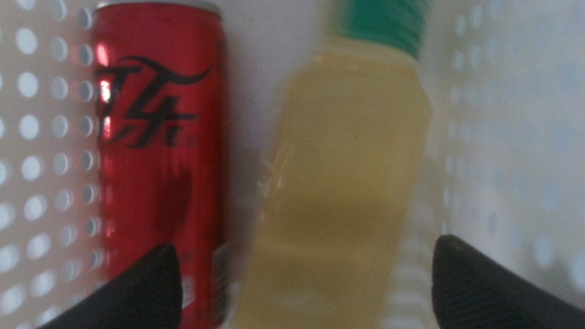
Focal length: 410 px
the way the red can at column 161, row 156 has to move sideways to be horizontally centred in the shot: right.
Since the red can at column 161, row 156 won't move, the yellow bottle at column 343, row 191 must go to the left in the image to meet it.
